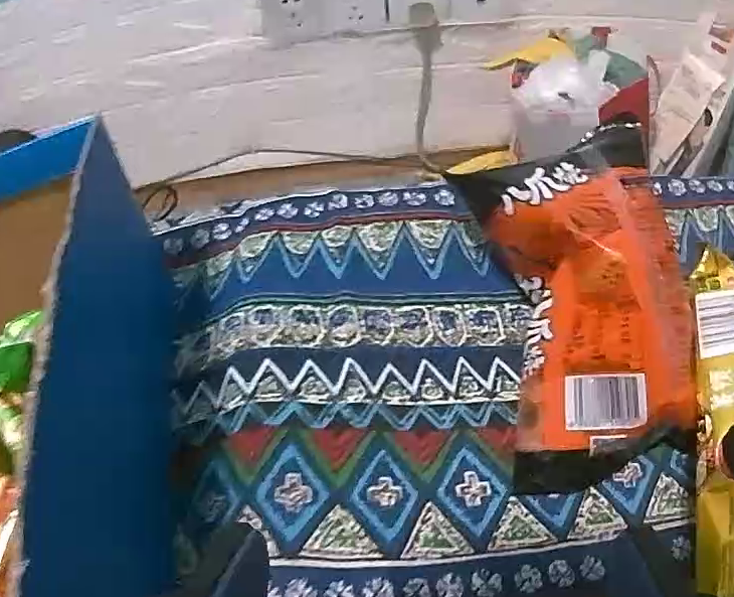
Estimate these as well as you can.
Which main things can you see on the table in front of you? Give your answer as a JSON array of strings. ["blue patterned cloth", "orange and black packet", "yellow packet", "blue cardboard box"]
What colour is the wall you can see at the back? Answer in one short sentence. The wall is white.
Is it the case that the orange packet at column 591, row 316 lies farther from the camera than the blue-edged cardboard box at column 99, row 396? Format: JSON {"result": true}
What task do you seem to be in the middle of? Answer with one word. Packing
